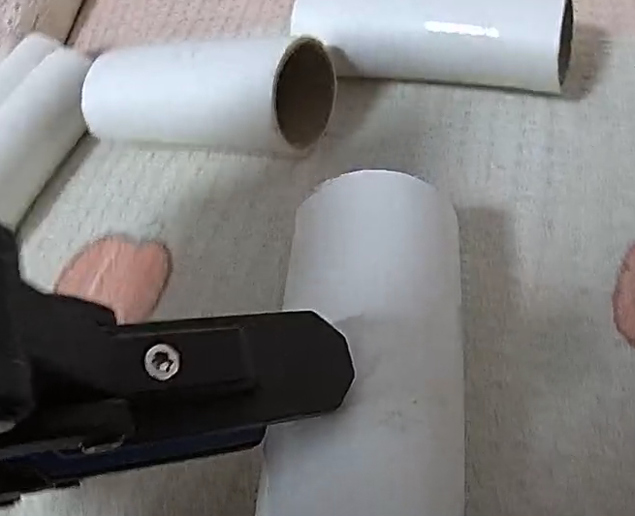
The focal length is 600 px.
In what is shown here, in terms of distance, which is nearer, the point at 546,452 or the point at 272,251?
the point at 546,452

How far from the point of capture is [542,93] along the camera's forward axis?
159 millimetres

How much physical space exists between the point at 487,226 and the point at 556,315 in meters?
0.03

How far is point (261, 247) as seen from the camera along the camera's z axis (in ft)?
0.50

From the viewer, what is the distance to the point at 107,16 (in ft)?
0.93

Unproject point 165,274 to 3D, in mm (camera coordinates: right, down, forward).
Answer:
(-41, 4, 159)

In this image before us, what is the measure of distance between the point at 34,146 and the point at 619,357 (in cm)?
19.5

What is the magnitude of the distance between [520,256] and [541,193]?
0.02 metres

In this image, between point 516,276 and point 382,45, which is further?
point 382,45

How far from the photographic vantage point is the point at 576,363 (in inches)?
4.32

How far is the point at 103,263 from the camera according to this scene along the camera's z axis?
0.561ft

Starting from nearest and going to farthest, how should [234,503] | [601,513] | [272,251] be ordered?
[601,513] < [234,503] < [272,251]

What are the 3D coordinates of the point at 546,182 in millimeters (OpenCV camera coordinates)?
(56, -20, 139)

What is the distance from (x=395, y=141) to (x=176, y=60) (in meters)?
0.07

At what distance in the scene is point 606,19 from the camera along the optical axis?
17.4 centimetres

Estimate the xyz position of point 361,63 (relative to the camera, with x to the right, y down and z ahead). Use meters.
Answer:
(0.013, -0.062, 0.181)

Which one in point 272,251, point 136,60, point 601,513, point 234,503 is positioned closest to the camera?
point 601,513

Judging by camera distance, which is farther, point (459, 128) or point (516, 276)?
point (459, 128)

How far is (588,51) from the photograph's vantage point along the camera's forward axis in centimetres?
16.5

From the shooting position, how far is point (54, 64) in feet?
0.68

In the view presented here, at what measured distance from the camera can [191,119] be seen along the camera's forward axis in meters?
0.17

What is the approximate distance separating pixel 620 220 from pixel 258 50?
4.17 inches

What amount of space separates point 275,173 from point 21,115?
0.339 ft
